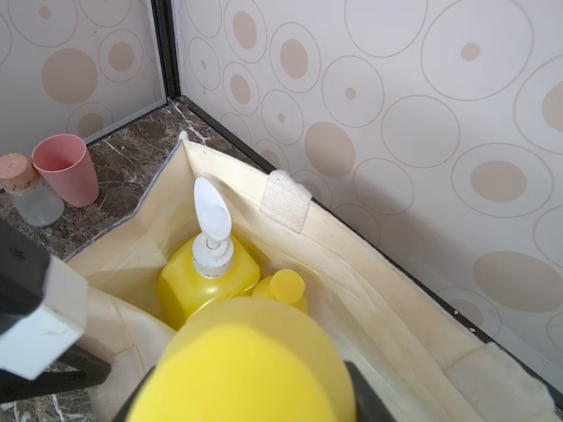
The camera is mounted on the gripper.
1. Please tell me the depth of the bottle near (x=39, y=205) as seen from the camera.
19.1 inches.
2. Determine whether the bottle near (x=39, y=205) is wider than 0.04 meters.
Yes.
